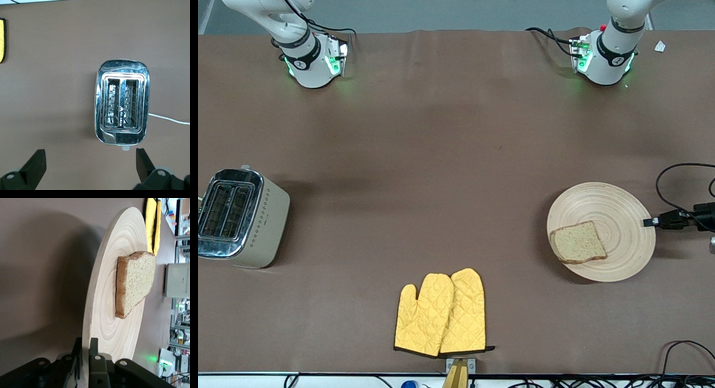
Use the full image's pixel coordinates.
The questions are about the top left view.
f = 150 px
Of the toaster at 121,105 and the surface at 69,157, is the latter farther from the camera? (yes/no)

Yes

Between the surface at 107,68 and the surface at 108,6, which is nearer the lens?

surface at 107,68

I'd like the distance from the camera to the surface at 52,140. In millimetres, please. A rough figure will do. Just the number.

639

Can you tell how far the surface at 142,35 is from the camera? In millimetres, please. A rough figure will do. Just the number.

599

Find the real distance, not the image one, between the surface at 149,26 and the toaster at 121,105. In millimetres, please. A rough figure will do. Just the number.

368

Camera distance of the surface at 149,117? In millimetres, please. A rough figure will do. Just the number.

604

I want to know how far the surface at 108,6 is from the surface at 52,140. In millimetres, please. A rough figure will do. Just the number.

591

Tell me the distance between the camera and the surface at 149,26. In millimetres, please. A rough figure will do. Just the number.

596

